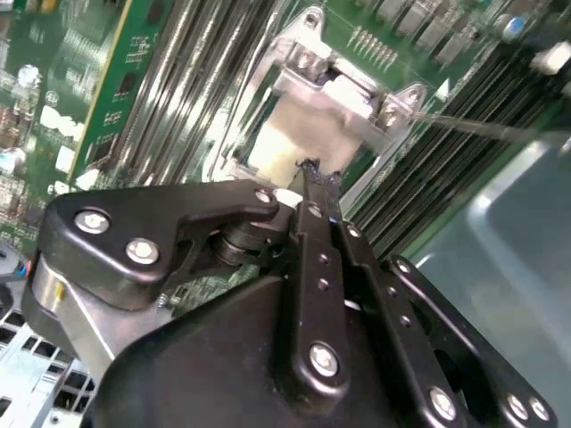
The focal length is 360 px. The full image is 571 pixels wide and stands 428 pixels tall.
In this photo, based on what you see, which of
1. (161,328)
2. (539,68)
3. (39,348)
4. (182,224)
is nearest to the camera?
(161,328)

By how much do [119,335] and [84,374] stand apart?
0.216m

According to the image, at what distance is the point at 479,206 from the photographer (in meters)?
0.183

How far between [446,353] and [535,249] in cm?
8.0

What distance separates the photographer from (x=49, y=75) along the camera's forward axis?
0.153 metres

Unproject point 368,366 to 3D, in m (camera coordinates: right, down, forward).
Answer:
(0.018, 0.033, 0.076)

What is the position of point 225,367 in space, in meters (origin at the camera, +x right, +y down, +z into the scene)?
(-0.010, 0.026, 0.059)

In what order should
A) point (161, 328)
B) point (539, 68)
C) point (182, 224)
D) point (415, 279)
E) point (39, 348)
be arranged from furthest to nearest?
point (39, 348), point (539, 68), point (415, 279), point (182, 224), point (161, 328)

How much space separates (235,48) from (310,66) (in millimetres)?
32

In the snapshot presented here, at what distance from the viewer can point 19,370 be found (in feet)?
0.711

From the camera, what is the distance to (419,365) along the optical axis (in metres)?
0.072

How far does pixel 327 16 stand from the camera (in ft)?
0.461

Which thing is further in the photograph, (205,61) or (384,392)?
(205,61)

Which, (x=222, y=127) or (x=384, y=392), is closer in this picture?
(x=384, y=392)

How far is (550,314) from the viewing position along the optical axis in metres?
0.130

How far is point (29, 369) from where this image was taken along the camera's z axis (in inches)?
8.66

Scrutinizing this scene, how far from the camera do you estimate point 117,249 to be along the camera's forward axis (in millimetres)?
67

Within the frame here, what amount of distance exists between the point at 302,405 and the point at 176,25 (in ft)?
0.464

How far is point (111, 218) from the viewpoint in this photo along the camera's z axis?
72 millimetres

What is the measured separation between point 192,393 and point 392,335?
0.148 feet

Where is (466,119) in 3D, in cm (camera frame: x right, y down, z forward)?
(8.4, -4.3, 16.2)

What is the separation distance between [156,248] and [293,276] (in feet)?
0.103

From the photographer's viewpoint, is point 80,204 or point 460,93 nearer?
point 80,204
